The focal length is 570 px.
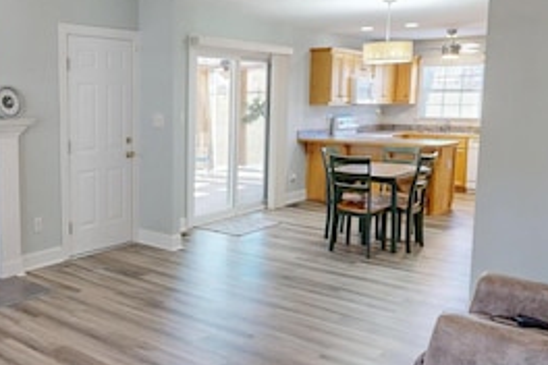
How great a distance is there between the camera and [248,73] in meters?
7.43

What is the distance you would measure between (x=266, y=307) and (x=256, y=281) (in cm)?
60

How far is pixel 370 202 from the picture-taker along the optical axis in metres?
5.67

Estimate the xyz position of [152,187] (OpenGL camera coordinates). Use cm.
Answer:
(-126, -5, -566)

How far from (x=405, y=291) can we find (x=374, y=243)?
157cm

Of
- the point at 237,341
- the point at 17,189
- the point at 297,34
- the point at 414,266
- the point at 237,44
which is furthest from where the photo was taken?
the point at 297,34

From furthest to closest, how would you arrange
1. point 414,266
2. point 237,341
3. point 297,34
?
point 297,34 > point 414,266 > point 237,341

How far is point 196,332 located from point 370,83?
6540mm

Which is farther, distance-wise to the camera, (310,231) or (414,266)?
(310,231)

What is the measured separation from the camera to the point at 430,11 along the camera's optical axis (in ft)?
23.1

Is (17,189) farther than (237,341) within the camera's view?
Yes

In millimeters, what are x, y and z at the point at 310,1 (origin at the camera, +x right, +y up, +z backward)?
(317, 1869, -5995)

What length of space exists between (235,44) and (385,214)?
2481 mm

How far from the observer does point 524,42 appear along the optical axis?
12.7ft

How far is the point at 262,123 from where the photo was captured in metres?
7.65

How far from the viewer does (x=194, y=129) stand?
5.96 meters

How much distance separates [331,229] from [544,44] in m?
2.71

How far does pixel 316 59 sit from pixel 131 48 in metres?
3.42

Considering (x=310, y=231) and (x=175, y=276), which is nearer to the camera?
(x=175, y=276)

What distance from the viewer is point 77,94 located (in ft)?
16.3

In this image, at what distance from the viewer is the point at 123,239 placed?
5.67 meters

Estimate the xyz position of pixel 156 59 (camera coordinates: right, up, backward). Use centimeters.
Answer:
(-117, 122, -545)

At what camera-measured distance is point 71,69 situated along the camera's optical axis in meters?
4.86
